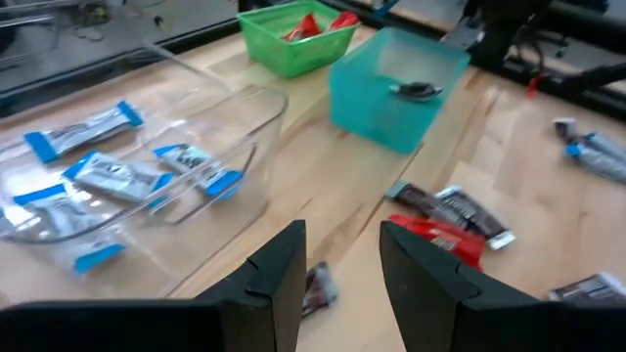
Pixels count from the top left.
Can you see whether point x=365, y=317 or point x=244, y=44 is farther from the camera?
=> Point x=244, y=44
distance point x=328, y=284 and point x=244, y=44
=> 41.5 centimeters
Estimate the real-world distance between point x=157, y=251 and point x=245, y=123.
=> 17.5 centimeters
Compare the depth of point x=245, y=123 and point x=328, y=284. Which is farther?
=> Point x=245, y=123
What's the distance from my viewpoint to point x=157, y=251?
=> 24.0 centimeters
